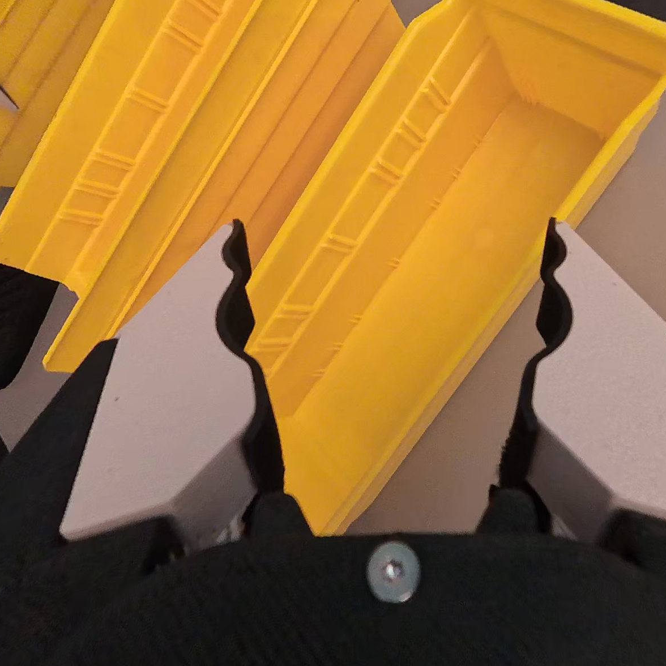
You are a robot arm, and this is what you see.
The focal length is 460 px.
What's the range from the camera to the surface at [213, 477]? -> 2.9 in
If you stretched a string from the surface at [245, 312] straight to the surface at [213, 477], how long would it be? -> 1.8 in
Is the surface at [31, 171] or the surface at [610, 242] the nearer one? -> the surface at [610, 242]
